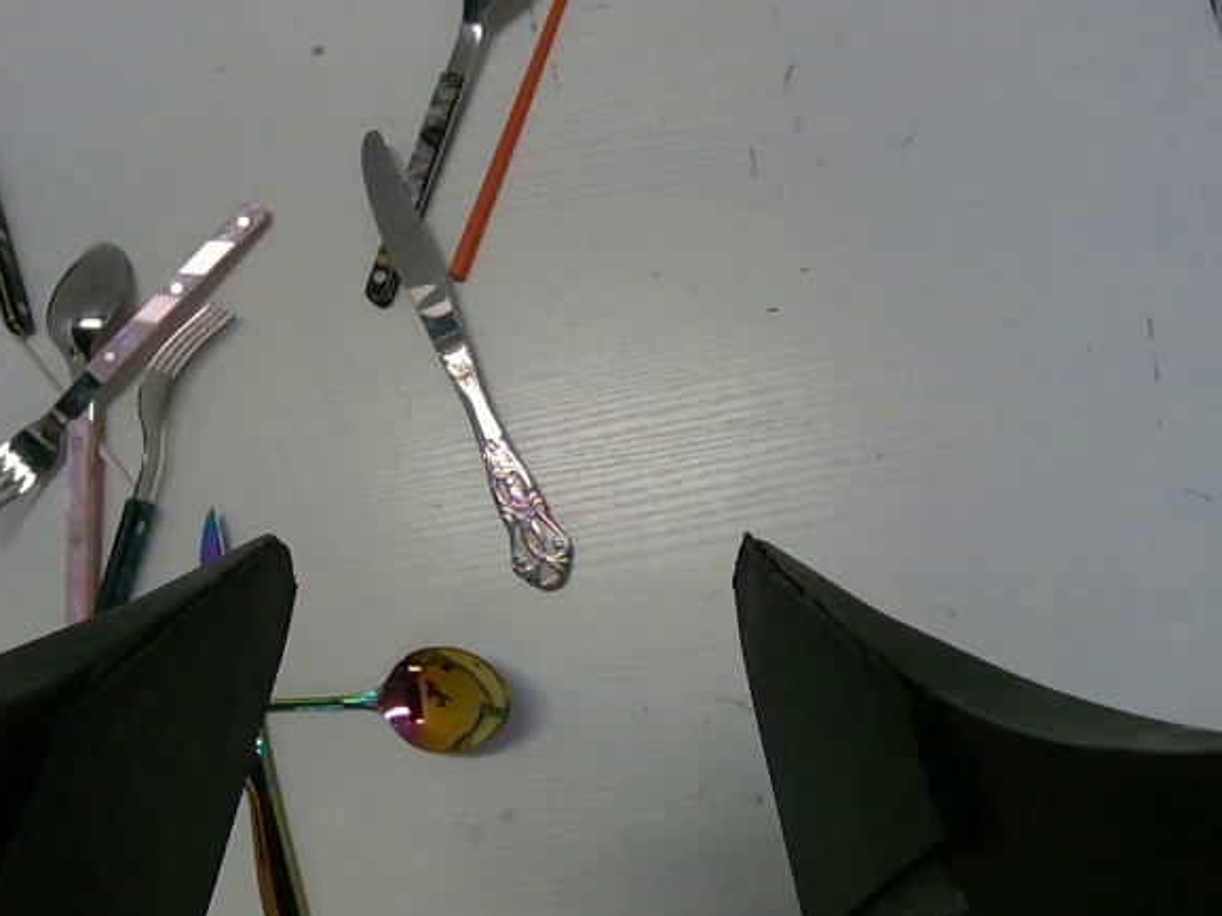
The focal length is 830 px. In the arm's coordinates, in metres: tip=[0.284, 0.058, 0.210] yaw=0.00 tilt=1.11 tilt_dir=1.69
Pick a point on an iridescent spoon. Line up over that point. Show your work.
Iridescent spoon: pixel (446, 701)
Spot straight below the gripper: (641, 607)
Offset right in the picture ≈ -0.073 m
Offset up in the picture ≈ -0.037 m
Picture right, in the arm's axes = (cos(yaw), sin(yaw)) = (cos(0.00), sin(0.00)) = (1.000, 0.000)
Picture up, in the arm's axes = (-sin(yaw), cos(yaw)) = (0.000, 1.000)
Move = offset right × picture right + offset up × picture up = -0.073 × (1.000, 0.000) + (-0.037) × (0.000, 1.000) = (-0.073, -0.037) m
Goal = tip + move = (0.284, 0.058) + (-0.073, -0.037) = (0.211, 0.021) m
Distance to move = √((-0.073)² + (-0.037)²) = 0.082 m
Lined up to begin with (within 0.02 m)? 0.082 ≥ 0.02, so no
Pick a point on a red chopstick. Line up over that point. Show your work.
Red chopstick: pixel (469, 243)
Spot straight below the gripper: (641, 607)
Offset right in the picture ≈ -0.076 m
Offset up in the picture ≈ 0.164 m
Picture right, in the arm's axes = (cos(yaw), sin(yaw)) = (cos(0.00), sin(0.00)) = (1.000, 0.000)
Picture up, in the arm's axes = (-sin(yaw), cos(yaw)) = (0.000, 1.000)
Move = offset right × picture right + offset up × picture up = -0.076 × (1.000, 0.000) + 0.164 × (0.000, 1.000) = (-0.076, 0.164) m
Goal = tip + move = (0.284, 0.058) + (-0.076, 0.164) = (0.208, 0.222) m
Distance to move = √((-0.076)² + 0.164²) = 0.181 m
Lined up to begin with (within 0.02 m)? 0.181 ≥ 0.02, so no
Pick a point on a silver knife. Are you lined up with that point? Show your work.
Silver knife: pixel (539, 547)
Spot straight below the gripper: (641, 607)
Offset right in the picture ≈ -0.043 m
Offset up in the picture ≈ 0.025 m
Picture right, in the arm's axes = (cos(yaw), sin(yaw)) = (cos(0.00), sin(0.00)) = (1.000, 0.000)
Picture up, in the arm's axes = (-sin(yaw), cos(yaw)) = (0.000, 1.000)
Move = offset right × picture right + offset up × picture up = -0.043 × (1.000, 0.000) + 0.025 × (0.000, 1.000) = (-0.043, 0.025) m
Goal = tip + move = (0.284, 0.058) + (-0.043, 0.025) = (0.241, 0.083) m
Distance to move = √((-0.043)² + 0.025²) = 0.050 m
Lined up (within 0.02 m)? 0.050 ≥ 0.02, so no
